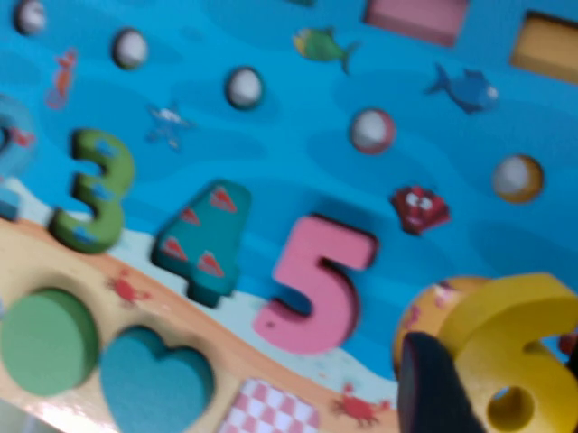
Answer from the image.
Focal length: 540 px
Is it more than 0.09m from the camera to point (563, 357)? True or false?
true
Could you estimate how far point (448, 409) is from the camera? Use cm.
8.3cm
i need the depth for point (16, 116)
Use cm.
18.2cm
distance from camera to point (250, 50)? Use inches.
6.1in
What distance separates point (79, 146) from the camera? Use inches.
6.9in
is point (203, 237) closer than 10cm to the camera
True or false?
false
